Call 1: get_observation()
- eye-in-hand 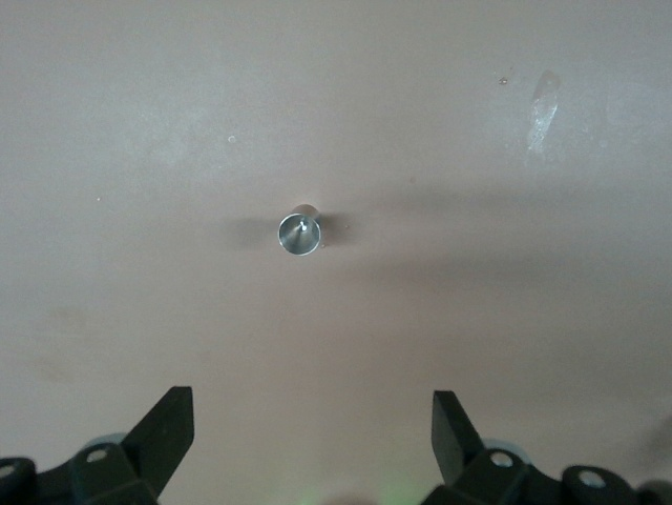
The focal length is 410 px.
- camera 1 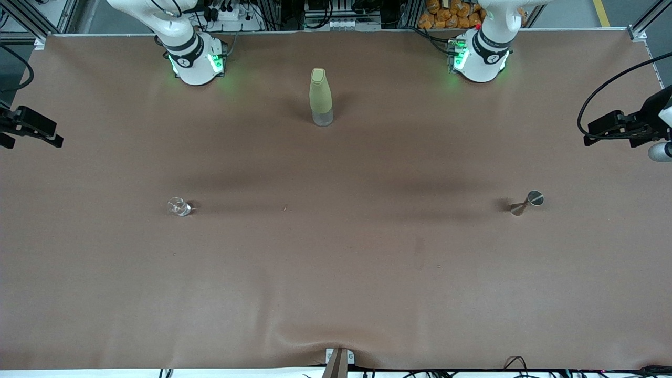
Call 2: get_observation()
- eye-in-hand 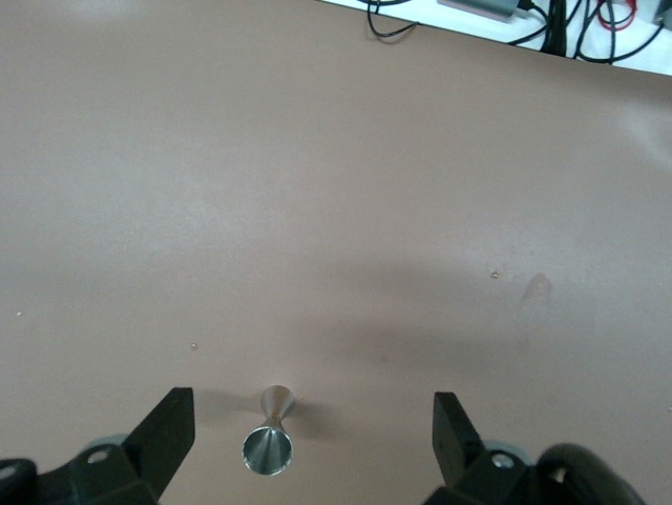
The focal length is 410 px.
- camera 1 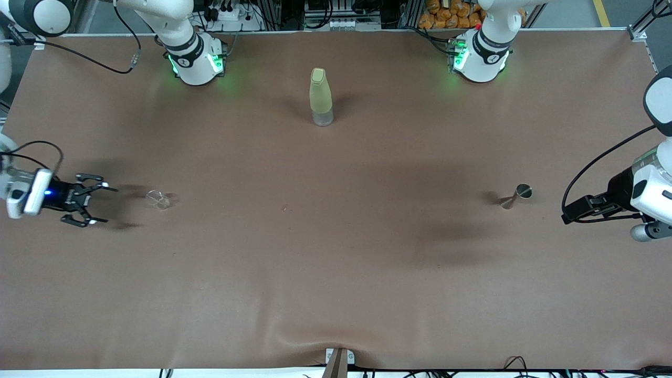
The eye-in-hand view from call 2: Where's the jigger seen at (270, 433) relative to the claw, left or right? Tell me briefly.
Confirmed: left.
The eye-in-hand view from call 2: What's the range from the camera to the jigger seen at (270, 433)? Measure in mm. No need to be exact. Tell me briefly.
399 mm.
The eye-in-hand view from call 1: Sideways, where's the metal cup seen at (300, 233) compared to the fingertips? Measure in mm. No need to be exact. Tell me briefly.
Just about 37 mm to the left.
